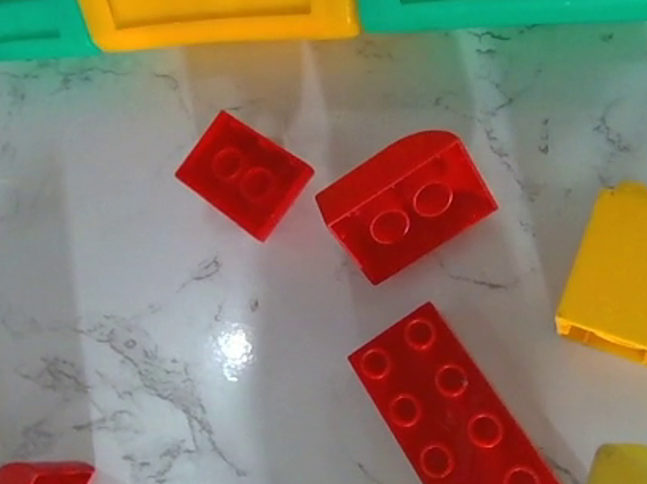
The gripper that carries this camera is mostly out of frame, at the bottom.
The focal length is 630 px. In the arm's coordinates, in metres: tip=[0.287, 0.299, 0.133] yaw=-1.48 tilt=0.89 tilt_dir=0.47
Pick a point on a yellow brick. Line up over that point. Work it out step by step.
Yellow brick: pixel (643, 282)
Where the gripper would land: (425, 476)
Gap right in the picture: about 0.061 m
Gap up in the picture: about 0.046 m
Picture right, in the arm's axes = (cos(yaw), sin(yaw)) = (cos(-1.48), sin(-1.48)) = (0.091, -0.996)
Picture up, in the arm's axes = (-sin(yaw), cos(yaw)) = (0.996, 0.091)
Move = gap right * picture right + gap up * picture up = 0.061 * (0.091, -0.996) + 0.046 * (0.996, 0.091) = (0.051, -0.057) m
New position = tip + move = (0.287, 0.299) + (0.051, -0.057) = (0.338, 0.242) m
Distance to move = sqrt(0.051^2 + (-0.057)^2) = 0.076 m
Lined up before the move (within 0.02 m)? 0.076 >= 0.02, so no
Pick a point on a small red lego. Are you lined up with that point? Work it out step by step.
Small red lego: pixel (238, 171)
Where the gripper would land: (425, 476)
Gap right in the picture: about -0.061 m
Gap up in the picture: about 0.106 m
Picture right, in the arm's axes = (cos(yaw), sin(yaw)) = (cos(-1.48), sin(-1.48)) = (0.091, -0.996)
Picture up, in the arm's axes = (-sin(yaw), cos(yaw)) = (0.996, 0.091)
Move = gap right * picture right + gap up * picture up = -0.061 * (0.091, -0.996) + 0.106 * (0.996, 0.091) = (0.100, 0.070) m
New position = tip + move = (0.287, 0.299) + (0.100, 0.070) = (0.387, 0.369) m
Distance to move = sqrt(0.100^2 + 0.070^2) = 0.122 m
Lined up (within 0.02 m)? 0.122 >= 0.02, so no
